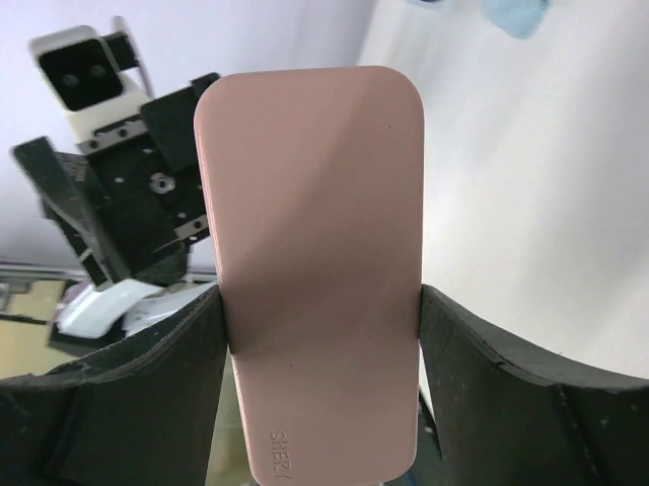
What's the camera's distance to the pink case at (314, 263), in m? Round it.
About 0.13 metres from the camera.
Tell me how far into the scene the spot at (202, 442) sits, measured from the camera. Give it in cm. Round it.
Roughly 10 centimetres from the viewpoint.
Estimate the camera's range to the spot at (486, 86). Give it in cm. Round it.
It's roughly 36 centimetres from the lens.
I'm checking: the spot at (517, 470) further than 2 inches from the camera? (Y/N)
Y
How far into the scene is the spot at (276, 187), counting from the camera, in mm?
The spot at (276, 187) sits about 119 millimetres away.
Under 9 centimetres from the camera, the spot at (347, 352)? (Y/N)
N
